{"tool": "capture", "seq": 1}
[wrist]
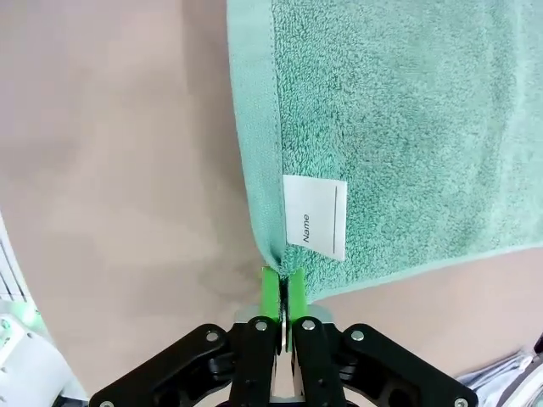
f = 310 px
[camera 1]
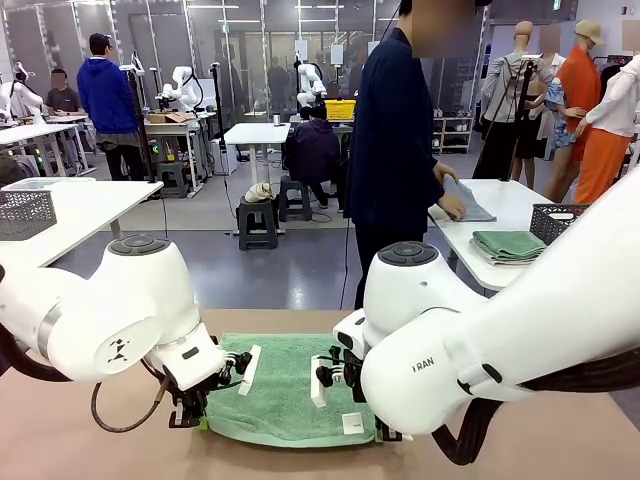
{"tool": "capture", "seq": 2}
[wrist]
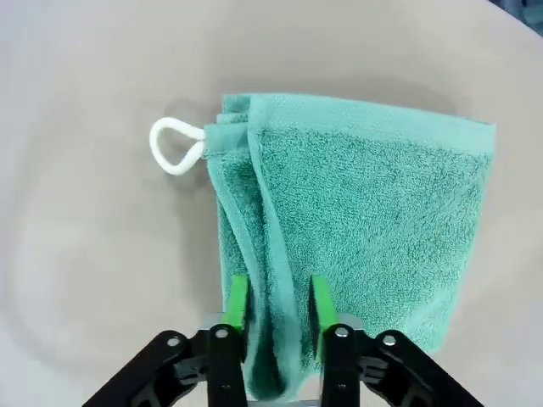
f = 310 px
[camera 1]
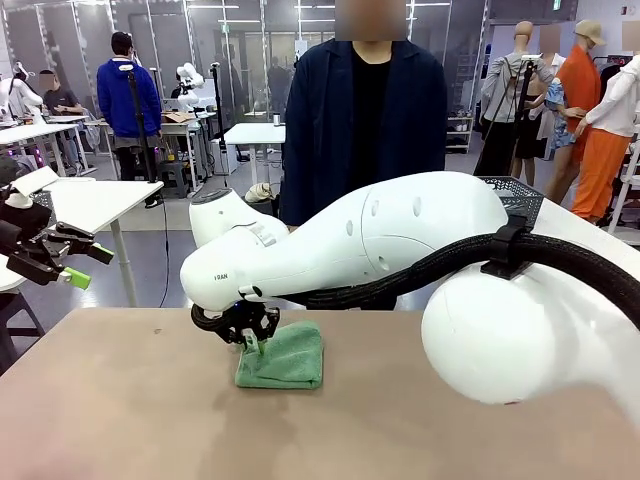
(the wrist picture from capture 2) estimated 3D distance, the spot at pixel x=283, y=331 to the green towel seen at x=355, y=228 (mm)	63
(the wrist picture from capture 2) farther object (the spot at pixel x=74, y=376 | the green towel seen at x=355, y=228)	spot at pixel x=74, y=376
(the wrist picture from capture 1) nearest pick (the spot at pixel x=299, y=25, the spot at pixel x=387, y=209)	spot at pixel x=299, y=25
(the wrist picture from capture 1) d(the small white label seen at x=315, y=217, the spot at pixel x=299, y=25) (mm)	87
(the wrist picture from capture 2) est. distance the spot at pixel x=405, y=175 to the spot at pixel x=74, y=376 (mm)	306
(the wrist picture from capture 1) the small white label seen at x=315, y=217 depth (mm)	136
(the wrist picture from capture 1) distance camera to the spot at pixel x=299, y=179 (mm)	136
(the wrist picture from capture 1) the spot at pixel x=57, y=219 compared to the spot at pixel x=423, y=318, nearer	spot at pixel x=57, y=219
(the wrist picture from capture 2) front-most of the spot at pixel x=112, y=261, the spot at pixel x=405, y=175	spot at pixel x=405, y=175
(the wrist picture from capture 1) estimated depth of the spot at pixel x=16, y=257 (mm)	156
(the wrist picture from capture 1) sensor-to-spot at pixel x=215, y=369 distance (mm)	94
